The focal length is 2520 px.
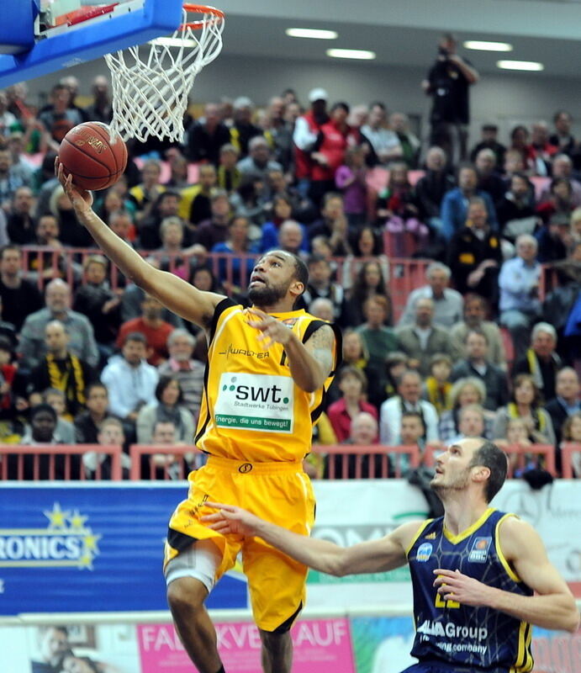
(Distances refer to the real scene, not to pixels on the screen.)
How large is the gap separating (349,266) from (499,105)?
25163mm

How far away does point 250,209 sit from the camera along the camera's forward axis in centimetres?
3253

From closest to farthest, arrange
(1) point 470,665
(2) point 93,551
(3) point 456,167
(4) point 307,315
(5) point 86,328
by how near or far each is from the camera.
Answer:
(1) point 470,665, (4) point 307,315, (2) point 93,551, (5) point 86,328, (3) point 456,167

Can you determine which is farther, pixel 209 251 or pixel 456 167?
pixel 456 167

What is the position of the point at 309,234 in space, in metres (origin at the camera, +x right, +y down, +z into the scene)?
(0.25, -1.31, 32.47)

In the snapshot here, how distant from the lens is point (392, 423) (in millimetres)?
24970

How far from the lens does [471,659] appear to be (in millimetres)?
11571

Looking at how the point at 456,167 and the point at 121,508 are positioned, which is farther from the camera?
the point at 456,167

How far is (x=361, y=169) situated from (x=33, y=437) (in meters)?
13.3

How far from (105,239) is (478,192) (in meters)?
22.8

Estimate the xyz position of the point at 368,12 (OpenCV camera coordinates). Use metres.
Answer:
(1.39, -5.77, 44.94)

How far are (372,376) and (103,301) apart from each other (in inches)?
121

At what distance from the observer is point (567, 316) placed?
31276mm

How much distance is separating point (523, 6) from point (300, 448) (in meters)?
33.4

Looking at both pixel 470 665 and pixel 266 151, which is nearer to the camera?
pixel 470 665

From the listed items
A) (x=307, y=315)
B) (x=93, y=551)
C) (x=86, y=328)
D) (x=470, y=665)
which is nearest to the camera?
(x=470, y=665)

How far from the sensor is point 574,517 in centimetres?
2329

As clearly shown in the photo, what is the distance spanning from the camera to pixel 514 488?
2290 centimetres

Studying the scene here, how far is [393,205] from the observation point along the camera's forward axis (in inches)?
1386

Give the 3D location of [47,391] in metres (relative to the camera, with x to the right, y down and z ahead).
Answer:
(-2.29, 0.52, 23.74)

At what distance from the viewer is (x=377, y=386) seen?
26557 millimetres

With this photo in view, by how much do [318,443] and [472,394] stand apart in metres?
1.98

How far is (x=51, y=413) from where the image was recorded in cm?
2257
